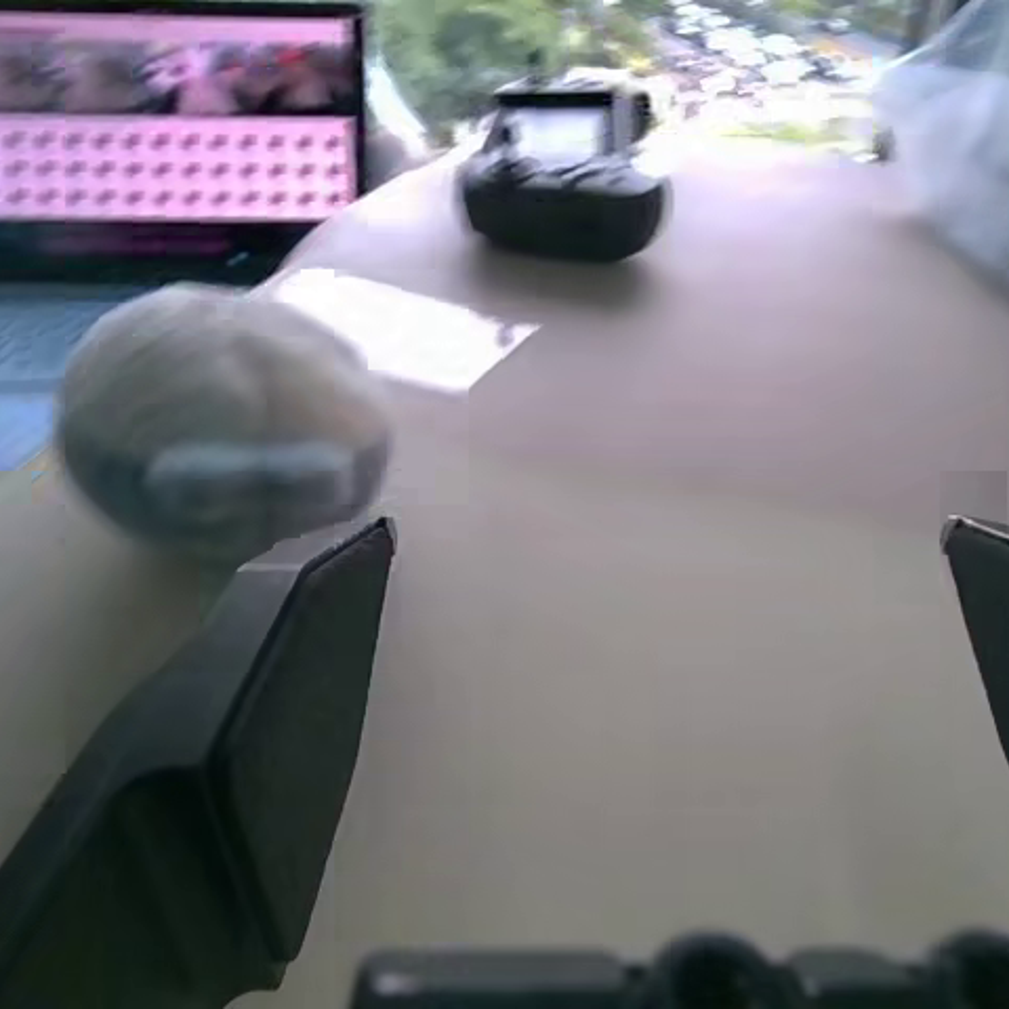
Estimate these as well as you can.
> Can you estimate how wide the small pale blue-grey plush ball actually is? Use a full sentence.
The width of the small pale blue-grey plush ball is 4 in.
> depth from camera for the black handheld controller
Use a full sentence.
The black handheld controller has a depth from the camera of 14 in.
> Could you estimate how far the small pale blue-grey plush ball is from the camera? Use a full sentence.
The picture puts the small pale blue-grey plush ball at a depth of 8 in.
